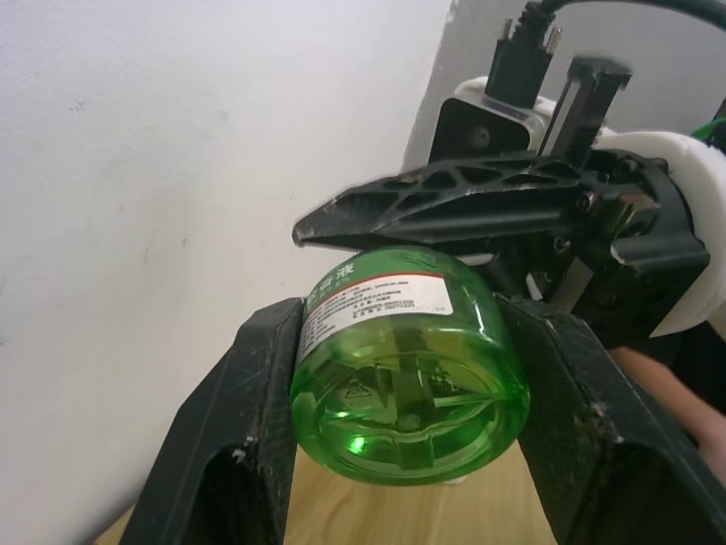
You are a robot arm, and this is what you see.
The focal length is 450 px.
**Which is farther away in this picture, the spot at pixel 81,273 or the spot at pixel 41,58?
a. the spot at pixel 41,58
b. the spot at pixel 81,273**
b

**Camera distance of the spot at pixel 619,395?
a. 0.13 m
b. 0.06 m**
b

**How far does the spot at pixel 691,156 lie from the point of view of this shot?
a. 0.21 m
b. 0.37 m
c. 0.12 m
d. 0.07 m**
c

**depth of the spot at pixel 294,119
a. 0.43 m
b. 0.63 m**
a

